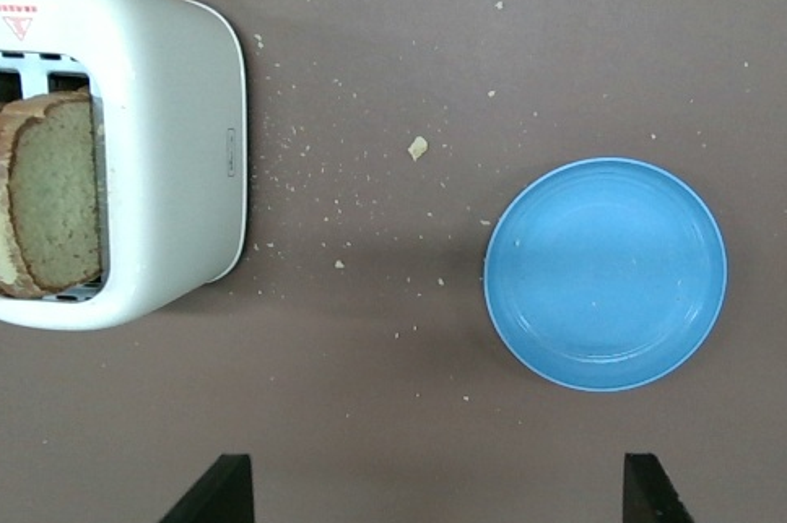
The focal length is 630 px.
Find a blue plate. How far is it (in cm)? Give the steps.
Pixel: (607, 263)
Opposite edges: (485, 274), (726, 274)
Span in pixels = 726 - 485 = 241 px
True span: about 19.7 cm
Distance from the camera = focal length * true span / span in pixels = 630 * 19.7 / 241 = 51.5 cm
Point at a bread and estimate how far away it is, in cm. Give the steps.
Pixel: (31, 150)
Opposite edges: (28, 100), (40, 296)
Span in pixels = sqrt((40 - 28)^2 + (296 - 100)^2) = 196 px
True span: about 10.6 cm
Distance from the camera = focal length * true span / span in pixels = 630 * 10.6 / 196 = 34.1 cm
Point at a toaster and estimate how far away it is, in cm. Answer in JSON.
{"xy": [39, 28], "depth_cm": 35.9}
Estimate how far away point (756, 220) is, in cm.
52.7
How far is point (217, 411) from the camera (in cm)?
57.4
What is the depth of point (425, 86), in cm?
51.5
